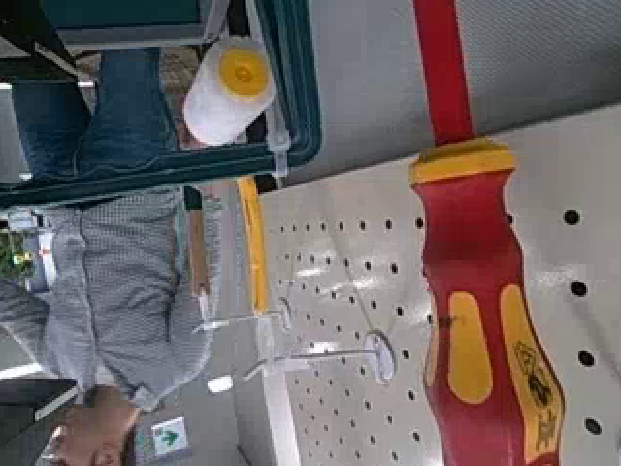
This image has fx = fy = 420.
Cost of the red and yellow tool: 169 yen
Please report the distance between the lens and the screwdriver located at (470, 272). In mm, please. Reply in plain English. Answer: From where the picture was taken, the screwdriver located at (470, 272) is about 102 millimetres away.
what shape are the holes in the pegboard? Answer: They're small and round.
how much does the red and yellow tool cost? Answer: 169 yen
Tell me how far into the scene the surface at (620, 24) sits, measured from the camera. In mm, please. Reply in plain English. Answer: The distance between the camera and the surface at (620, 24) comes out to 177 millimetres.
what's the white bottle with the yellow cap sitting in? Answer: the dark green basket
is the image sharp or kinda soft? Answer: soft and a bit blurry
